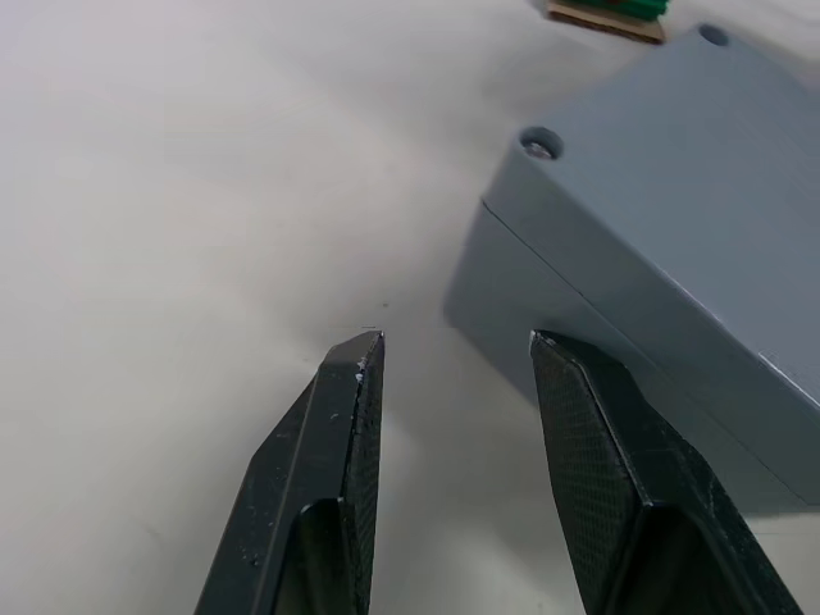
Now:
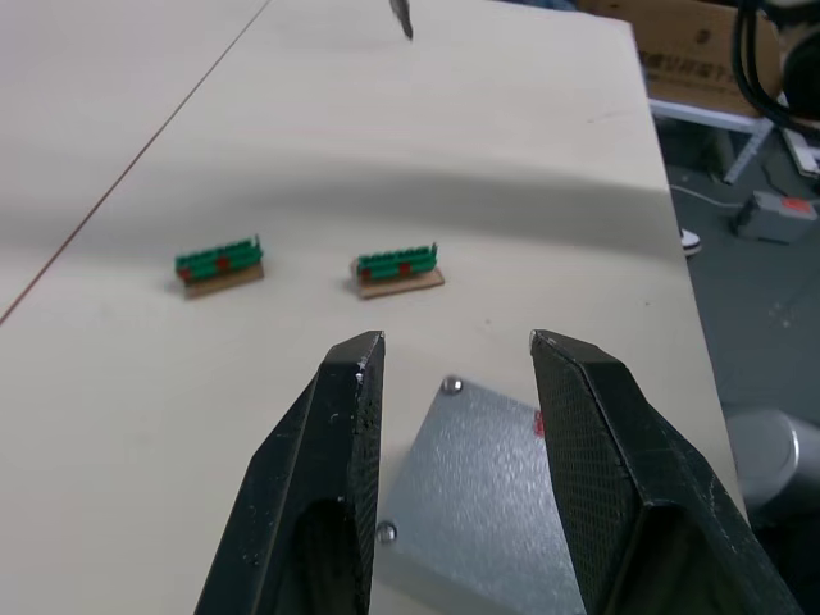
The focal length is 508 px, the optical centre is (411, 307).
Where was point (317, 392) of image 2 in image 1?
on the gripper
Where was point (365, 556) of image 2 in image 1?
on the gripper
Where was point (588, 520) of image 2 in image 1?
on the gripper
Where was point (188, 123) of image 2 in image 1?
out of view
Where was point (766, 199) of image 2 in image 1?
out of view
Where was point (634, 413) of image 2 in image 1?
on the gripper
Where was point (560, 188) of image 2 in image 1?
out of view
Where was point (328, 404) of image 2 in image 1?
on the gripper
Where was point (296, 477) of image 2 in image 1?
on the gripper
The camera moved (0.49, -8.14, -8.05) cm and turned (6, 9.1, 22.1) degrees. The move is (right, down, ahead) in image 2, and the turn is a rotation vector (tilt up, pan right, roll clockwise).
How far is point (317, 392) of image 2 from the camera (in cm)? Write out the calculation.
In image 1: it moves with the camera, so can't triangulate
Depth ≈ 7.2 cm
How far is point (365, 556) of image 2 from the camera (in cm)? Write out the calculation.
In image 1: it moves with the camera, so can't triangulate
Depth ≈ 6.7 cm
